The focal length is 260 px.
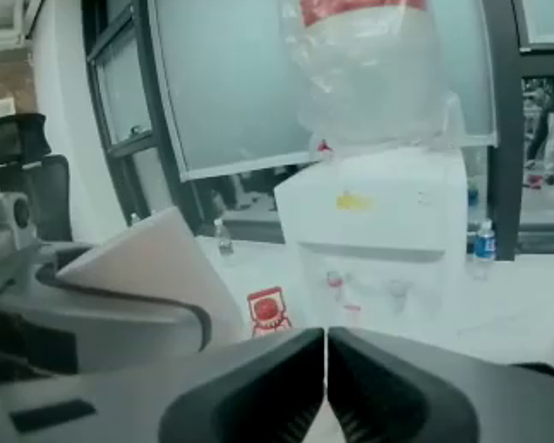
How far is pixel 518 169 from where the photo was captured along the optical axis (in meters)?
0.578

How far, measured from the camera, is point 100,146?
1.953 meters

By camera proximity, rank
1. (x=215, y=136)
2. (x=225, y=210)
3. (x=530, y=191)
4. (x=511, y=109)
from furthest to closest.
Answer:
(x=225, y=210) > (x=215, y=136) > (x=530, y=191) > (x=511, y=109)

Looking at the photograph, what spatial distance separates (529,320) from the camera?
49.9 cm

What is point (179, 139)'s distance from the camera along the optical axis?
58.90 inches

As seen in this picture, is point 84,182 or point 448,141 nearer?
point 448,141

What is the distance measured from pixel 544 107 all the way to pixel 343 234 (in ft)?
3.142

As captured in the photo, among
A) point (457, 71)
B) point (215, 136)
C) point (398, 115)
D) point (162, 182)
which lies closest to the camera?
point (398, 115)

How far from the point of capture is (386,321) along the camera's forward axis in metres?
0.441

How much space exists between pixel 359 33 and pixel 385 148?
176mm

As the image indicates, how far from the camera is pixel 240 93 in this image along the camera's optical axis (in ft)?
3.739

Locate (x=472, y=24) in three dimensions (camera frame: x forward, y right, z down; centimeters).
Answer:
(54.5, 59.8, -62.7)

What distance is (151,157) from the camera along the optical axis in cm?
186.1

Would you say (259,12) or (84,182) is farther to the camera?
(84,182)

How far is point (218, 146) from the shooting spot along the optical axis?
4.436 ft

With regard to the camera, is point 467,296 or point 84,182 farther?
point 84,182

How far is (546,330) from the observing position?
448 millimetres

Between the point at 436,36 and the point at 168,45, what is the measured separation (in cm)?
149.3

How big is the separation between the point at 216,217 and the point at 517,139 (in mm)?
1602

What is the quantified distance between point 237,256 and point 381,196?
1.016 m

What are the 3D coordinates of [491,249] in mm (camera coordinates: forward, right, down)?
(614, 630, 96)

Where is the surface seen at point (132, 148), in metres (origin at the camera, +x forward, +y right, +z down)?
(1.757, -1.049, -0.505)

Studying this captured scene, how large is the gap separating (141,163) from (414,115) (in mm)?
2136
